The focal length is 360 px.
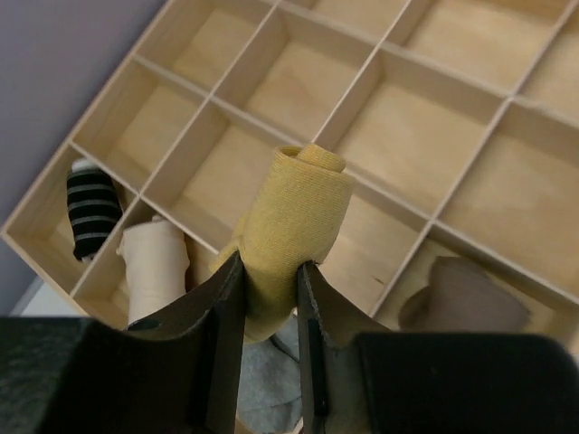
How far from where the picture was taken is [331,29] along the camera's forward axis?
307mm

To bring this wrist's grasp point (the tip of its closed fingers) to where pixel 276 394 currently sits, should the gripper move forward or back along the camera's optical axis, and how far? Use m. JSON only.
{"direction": "forward", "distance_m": 0.101}

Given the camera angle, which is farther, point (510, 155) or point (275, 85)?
point (275, 85)

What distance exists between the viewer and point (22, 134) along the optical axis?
0.334 meters

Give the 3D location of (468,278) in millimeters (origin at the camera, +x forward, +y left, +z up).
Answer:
(234, -120, -39)

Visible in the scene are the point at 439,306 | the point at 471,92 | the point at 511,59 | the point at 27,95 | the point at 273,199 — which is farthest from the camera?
the point at 27,95

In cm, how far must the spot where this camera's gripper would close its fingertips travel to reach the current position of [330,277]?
15.9

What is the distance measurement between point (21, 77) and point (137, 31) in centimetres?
12.3

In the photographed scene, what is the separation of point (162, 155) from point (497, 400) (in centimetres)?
38.4

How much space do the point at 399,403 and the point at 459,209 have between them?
11.36 inches

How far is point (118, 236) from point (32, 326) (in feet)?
1.026

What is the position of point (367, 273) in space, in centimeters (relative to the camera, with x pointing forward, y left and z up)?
(29.3, -6.6, -4.5)

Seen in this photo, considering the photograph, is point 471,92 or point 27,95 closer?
point 471,92

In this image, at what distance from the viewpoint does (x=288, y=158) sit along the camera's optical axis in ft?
0.376

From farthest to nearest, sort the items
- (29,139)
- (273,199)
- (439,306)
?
(29,139) > (439,306) > (273,199)

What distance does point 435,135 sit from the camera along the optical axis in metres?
0.305

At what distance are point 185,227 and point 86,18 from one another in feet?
0.727

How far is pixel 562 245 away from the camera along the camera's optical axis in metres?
0.261

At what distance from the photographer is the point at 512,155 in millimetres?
284

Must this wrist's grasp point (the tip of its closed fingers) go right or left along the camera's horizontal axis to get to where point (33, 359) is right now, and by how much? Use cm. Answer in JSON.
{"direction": "left", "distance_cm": 1.7}

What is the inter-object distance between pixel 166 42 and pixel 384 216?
0.293 metres

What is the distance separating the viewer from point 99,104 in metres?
0.359

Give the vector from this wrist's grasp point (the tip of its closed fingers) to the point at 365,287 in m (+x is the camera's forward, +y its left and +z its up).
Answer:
(0.142, -0.069, -0.038)

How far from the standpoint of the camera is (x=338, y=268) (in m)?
0.299

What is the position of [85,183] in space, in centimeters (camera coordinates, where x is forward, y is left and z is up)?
(33.6, 19.4, 3.5)

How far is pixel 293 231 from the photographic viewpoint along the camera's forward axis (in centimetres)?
12.2

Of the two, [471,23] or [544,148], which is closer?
[544,148]
